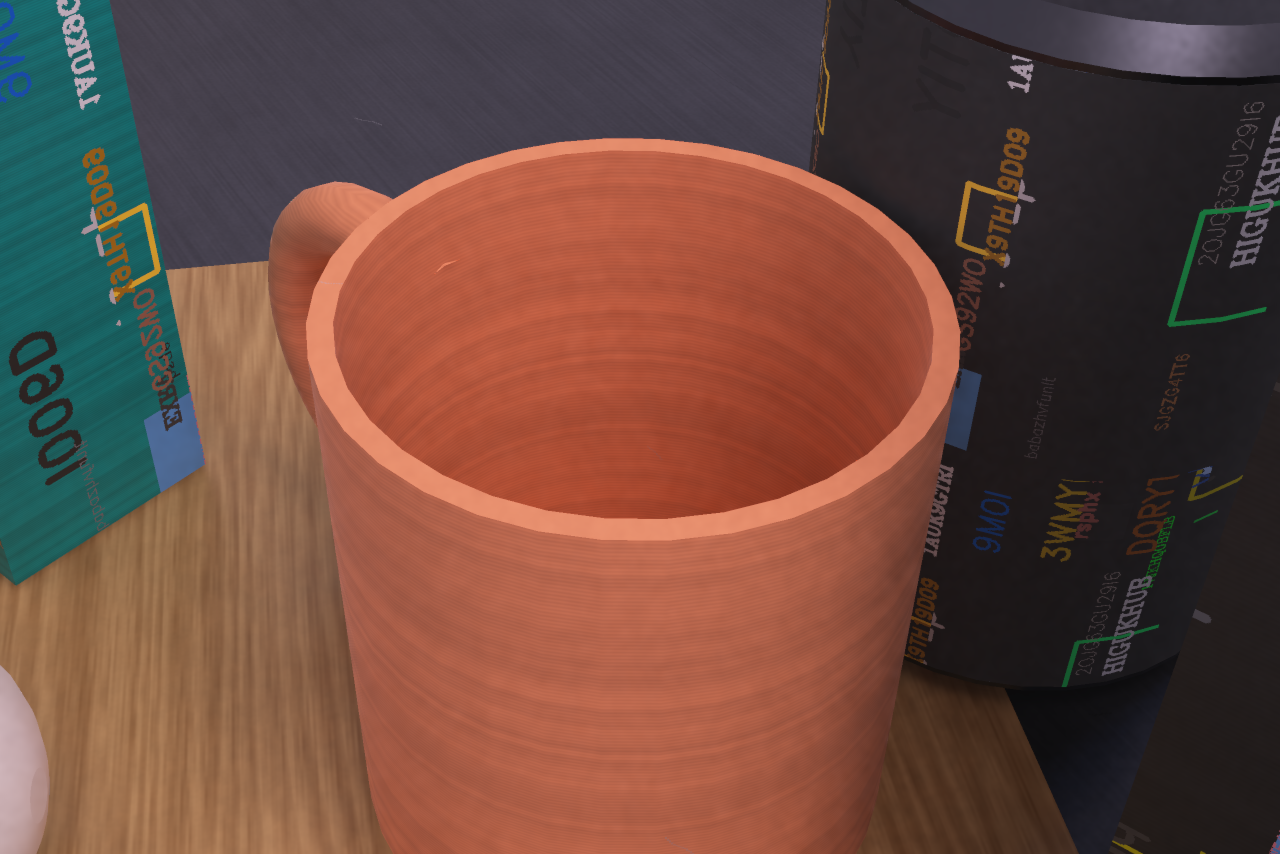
- Tell me the distance between the camera and pixel [72, 396].
A) 253 millimeters
B) 417 millimeters
- A)
- depth from camera for pixel [787, 154]
A) 215 millimeters
B) 363 millimeters
C) 127 millimeters
- B)
- Estimate the camera's range to pixel [388, 521].
A) 174 millimeters
B) 377 millimeters
C) 556 millimeters
D) 256 millimeters
- A)
